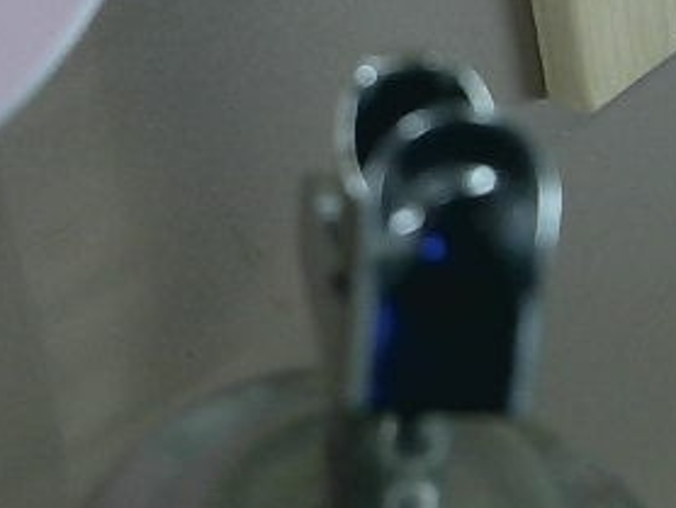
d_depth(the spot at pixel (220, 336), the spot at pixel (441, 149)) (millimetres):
112
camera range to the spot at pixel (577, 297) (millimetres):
393
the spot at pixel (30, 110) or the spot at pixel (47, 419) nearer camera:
spot at pixel (30, 110)
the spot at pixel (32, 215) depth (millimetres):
245
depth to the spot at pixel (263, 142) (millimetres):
279
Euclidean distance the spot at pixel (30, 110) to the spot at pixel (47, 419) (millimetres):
79
